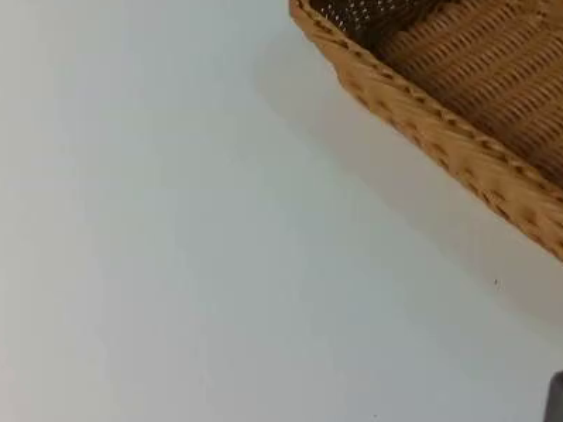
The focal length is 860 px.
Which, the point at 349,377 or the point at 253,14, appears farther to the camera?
the point at 253,14

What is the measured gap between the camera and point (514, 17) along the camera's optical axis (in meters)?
0.62

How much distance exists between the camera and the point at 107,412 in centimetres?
43.9

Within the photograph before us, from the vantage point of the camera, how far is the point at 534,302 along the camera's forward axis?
1.531 ft

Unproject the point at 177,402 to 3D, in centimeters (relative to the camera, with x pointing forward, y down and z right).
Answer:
(44.1, 9.7, -5.3)

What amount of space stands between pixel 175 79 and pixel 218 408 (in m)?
0.26

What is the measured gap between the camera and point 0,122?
586 millimetres

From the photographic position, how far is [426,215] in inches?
20.07

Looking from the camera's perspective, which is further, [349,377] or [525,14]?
[525,14]

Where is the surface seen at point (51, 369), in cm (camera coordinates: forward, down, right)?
(45.7, 8.2, -12.0)

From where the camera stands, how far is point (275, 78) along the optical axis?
23.59 inches

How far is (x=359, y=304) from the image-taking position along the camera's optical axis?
47.3cm

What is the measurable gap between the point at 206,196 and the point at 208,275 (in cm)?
6.0

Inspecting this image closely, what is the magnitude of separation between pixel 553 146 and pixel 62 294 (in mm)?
307

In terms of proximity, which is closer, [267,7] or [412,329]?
[412,329]

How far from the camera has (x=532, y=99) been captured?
22.16 inches

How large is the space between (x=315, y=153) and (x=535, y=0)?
205 millimetres

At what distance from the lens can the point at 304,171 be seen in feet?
1.77

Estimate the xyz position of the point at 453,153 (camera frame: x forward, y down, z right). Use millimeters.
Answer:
(490, -33, 98)

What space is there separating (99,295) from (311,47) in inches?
9.60

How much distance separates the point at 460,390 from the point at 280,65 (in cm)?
27.3
